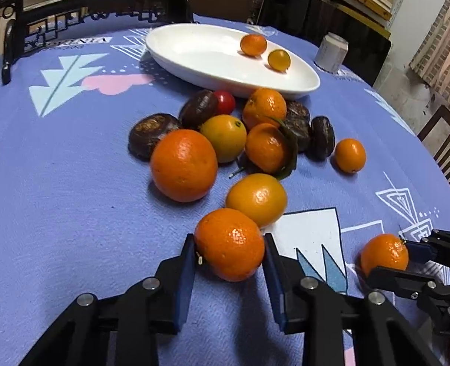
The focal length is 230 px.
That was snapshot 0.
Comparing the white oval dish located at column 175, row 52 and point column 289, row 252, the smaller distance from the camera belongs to point column 289, row 252.
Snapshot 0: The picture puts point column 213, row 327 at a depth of 106 mm.
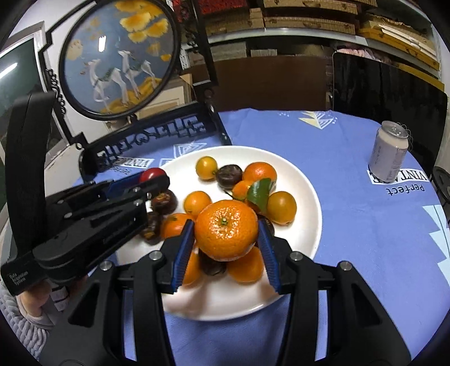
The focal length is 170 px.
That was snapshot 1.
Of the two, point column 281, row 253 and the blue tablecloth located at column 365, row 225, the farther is the blue tablecloth located at column 365, row 225.
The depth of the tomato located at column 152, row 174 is 170 mm.
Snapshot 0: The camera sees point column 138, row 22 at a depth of 360 mm.
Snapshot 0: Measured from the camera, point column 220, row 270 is 103 mm away.
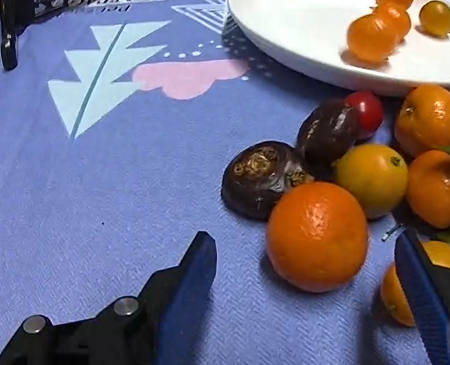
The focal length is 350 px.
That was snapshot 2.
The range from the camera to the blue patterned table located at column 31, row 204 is 183 mm.
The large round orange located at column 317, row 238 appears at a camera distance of 122 mm.
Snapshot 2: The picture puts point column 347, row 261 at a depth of 124 mm.
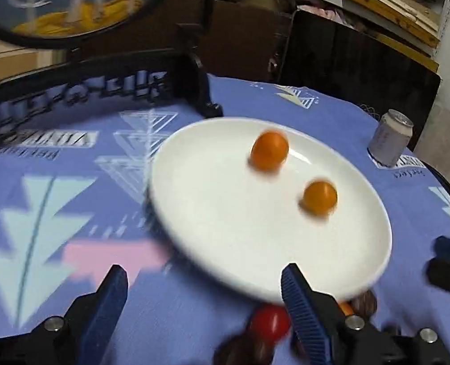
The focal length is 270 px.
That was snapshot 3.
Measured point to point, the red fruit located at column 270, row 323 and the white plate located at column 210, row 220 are 113 mm apart.
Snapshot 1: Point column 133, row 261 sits 166 mm from the camera.
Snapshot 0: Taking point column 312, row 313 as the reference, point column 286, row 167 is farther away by 102 mm.
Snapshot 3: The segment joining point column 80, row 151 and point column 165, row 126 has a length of 126 mm.
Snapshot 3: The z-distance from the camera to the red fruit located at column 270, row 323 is 165 mm.
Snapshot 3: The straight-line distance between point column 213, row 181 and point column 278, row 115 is 243 mm.
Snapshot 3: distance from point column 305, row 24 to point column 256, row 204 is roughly 936 mm
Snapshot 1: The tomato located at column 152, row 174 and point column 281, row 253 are 145 mm apart.
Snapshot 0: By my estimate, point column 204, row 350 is 96 mm from the camera.
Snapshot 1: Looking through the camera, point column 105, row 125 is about 1109 mm away.
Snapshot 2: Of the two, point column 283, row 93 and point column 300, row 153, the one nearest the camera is point column 300, row 153.
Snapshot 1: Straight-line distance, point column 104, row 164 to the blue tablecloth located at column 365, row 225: 558 mm.
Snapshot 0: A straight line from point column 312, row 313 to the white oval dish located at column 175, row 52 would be 345 mm long.
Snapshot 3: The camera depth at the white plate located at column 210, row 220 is 249 mm.
